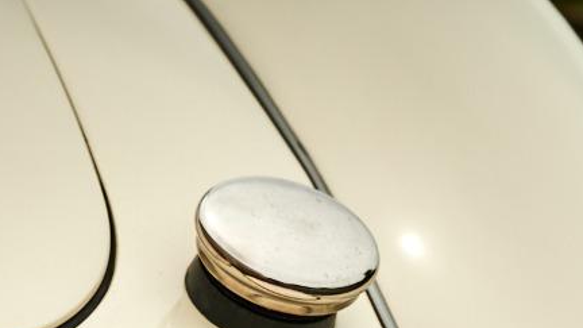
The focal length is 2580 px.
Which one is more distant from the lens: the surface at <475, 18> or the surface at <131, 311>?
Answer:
the surface at <475, 18>
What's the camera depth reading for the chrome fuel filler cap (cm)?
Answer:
89.7 cm
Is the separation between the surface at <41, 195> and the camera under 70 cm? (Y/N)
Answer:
N
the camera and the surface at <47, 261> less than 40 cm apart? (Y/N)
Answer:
N
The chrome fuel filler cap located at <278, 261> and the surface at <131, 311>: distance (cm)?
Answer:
5.5 cm
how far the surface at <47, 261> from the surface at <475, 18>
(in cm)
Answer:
27.3 cm
